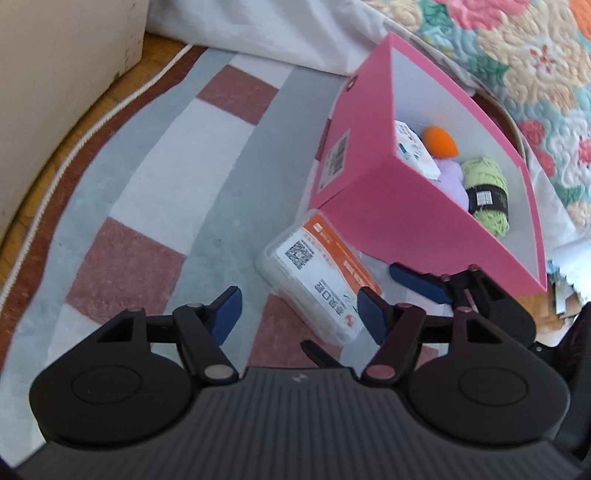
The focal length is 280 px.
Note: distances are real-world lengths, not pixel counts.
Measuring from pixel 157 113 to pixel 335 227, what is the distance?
0.182 metres

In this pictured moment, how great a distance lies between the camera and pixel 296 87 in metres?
0.290

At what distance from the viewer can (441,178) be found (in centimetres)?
30.1

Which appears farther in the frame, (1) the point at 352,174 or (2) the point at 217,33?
(2) the point at 217,33

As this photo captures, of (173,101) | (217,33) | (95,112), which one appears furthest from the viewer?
(217,33)

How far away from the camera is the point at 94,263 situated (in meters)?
0.144

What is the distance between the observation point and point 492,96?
0.296 m

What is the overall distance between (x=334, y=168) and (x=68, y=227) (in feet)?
0.677

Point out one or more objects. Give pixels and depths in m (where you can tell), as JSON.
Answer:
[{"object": "striped rug", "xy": [155, 177], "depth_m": 0.184}, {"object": "beige panel", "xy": [55, 74]}, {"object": "white pack", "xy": [414, 151], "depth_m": 0.263}, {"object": "pink box", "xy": [406, 222], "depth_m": 0.188}, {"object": "orange ball", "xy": [440, 140], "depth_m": 0.305}, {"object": "clear plastic packet", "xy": [318, 277]}]

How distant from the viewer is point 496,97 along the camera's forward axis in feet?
0.953

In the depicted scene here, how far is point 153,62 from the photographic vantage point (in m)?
0.217

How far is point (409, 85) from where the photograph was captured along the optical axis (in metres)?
0.283

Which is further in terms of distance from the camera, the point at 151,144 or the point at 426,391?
the point at 151,144

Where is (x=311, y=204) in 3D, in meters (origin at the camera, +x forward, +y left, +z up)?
(0.229, -0.011, 0.019)

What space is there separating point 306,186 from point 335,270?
8.9cm

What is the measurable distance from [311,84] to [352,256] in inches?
8.78

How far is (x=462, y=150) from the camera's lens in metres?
0.335

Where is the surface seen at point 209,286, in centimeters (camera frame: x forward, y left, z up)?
(17.7, 6.0, -4.0)
